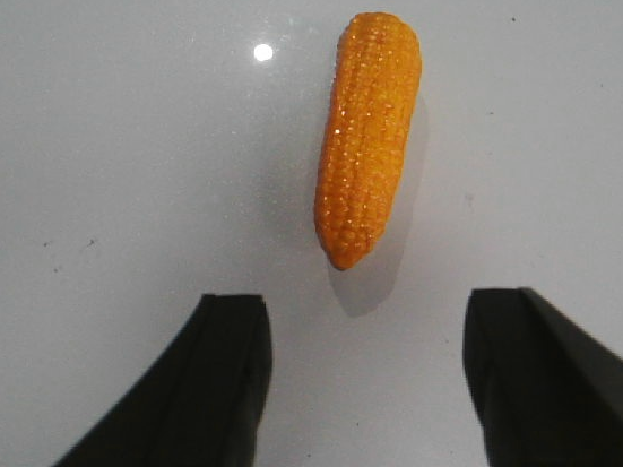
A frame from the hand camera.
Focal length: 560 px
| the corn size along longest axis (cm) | 13.2 |
